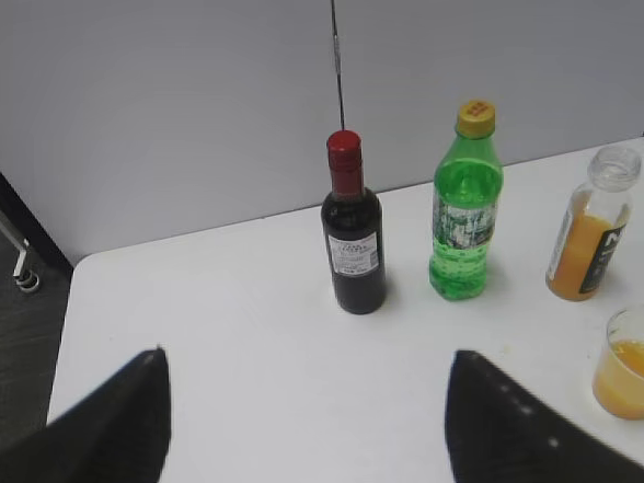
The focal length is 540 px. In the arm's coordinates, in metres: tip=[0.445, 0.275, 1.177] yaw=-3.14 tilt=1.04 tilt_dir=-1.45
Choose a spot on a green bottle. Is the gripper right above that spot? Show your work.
Green bottle: at (470, 172)
Going straight down, the gripper lands: below the picture
Error right in the picture ≈ 0.105 m
Error up in the picture ≈ 0.293 m
Picture right, in the arm's axes = (cos(yaw), sin(yaw)) = (cos(-3.14), sin(-3.14)) = (-1.000, -0.002)
Picture up, in the arm's axes = (-sin(yaw), cos(yaw)) = (0.002, -1.000)
Move = error right × picture right + error up × picture up = 0.105 × (-1.000, -0.002) + 0.293 × (0.002, -1.000) = (-0.104, -0.293) m
Target = tip + move = (0.445, 0.275) + (-0.104, -0.293) = (0.341, -0.018) m
Distance to move = √((-0.104)² + (-0.293)²) = 0.311 m
Lined up (within 0.02 m)? 0.311 ≥ 0.02, so no
